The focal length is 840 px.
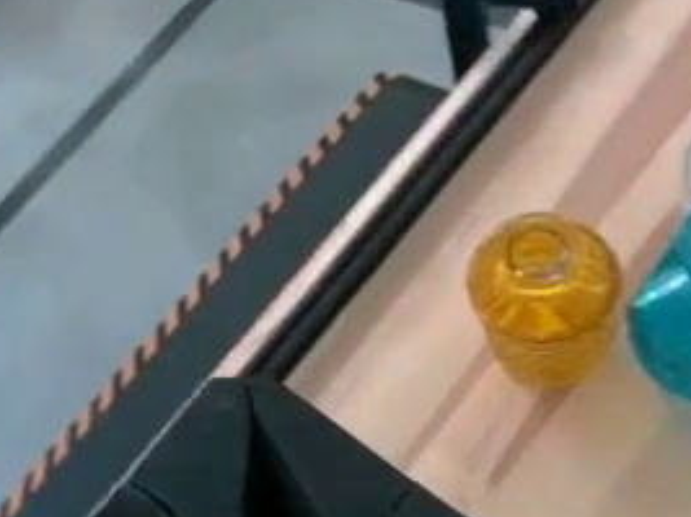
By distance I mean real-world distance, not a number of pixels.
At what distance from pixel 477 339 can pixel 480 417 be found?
0.049 metres

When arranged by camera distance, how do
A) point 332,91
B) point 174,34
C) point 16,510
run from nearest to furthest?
1. point 16,510
2. point 332,91
3. point 174,34

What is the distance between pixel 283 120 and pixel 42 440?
2.798ft

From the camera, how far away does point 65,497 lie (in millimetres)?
1466

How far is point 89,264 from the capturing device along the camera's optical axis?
5.798 feet

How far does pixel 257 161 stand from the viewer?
5.942 feet

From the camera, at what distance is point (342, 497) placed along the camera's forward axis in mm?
73

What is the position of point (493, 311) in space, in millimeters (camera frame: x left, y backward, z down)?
(-71, -442, 27)

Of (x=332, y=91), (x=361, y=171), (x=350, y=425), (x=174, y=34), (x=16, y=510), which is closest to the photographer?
(x=350, y=425)

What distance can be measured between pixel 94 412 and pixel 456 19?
1.154 m

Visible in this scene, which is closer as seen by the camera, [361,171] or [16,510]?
[16,510]

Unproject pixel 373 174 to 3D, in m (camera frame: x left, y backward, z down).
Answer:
(-0.048, -1.689, -0.164)

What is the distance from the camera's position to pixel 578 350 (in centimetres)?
45.3

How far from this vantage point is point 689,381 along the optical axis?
43.6 cm

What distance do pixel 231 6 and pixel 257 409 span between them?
84.23 inches

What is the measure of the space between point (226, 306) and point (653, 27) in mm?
1113

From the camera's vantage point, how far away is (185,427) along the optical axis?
8.6 cm

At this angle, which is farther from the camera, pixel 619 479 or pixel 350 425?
pixel 350 425

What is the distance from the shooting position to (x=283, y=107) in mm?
1881

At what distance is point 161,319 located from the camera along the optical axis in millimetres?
1646

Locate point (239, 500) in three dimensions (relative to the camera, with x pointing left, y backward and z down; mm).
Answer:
(9, -71, 21)

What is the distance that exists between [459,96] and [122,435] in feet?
3.660
